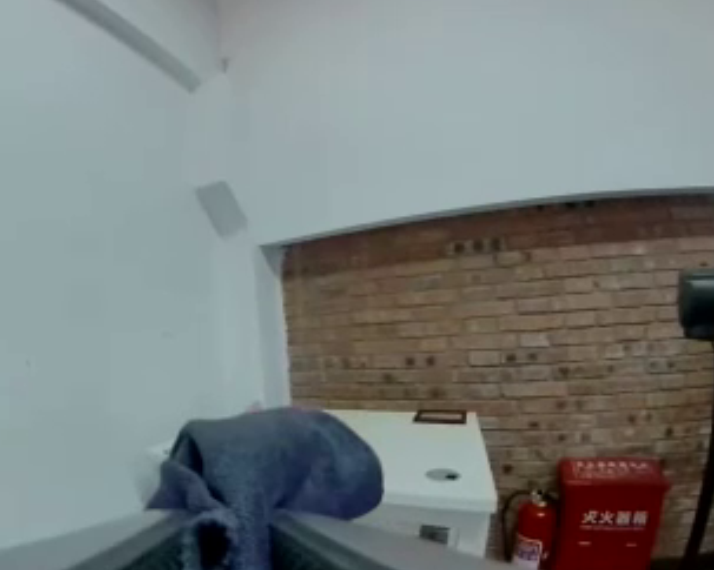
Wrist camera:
Question: how much farther is pixel 324,281 compared to pixel 460,526
(in metres)
Answer: 0.94

Question: Give me the range from the camera to pixel 203,149. (in metres)
Answer: 1.28

Question: How far away from the viewer does pixel 232,196 sit? (in metres)
Answer: 1.28

Question: Which is closer to the camera if you compare pixel 69,224 and pixel 357,194?
Answer: pixel 69,224

Question: Tell me the distance from the viewpoint to pixel 444,194. (in metres)
Answer: 1.28

